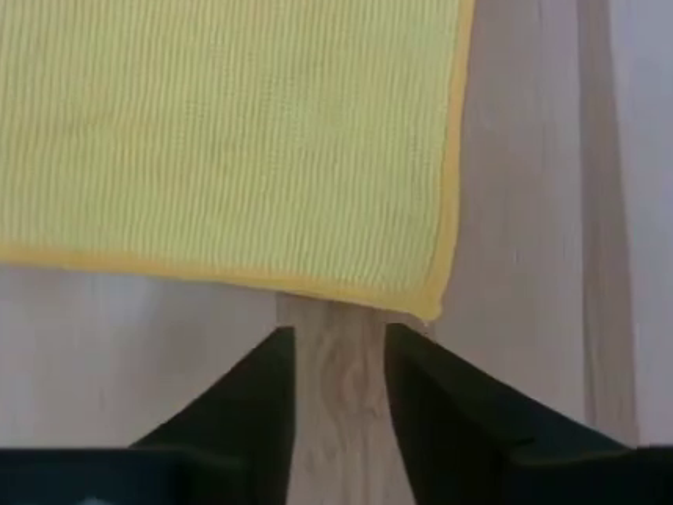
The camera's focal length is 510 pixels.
The spot at pixel <234, 231> and the spot at pixel <463, 366>: which is further from the camera? Answer in a sentence.
=> I'd go with the spot at pixel <234, 231>.
The spot at pixel <438, 72>: more than 300 mm from the lens or not?
=> No
Distance from camera: which is greater, the spot at pixel <482, 326> or the spot at pixel <251, 406>? Answer in a sentence.
=> The more distant is the spot at pixel <482, 326>.
how far between the spot at pixel <234, 231> and the spot at pixel <482, 326>
Give it in millimetres. Tell me briefly.
=> Roughly 77 mm in a straight line.
Let me check the distance from the spot at pixel <251, 406> to the spot at pixel <531, 220>. Give it in millimetres. Answer in a sentence.
=> That's roughly 114 mm.
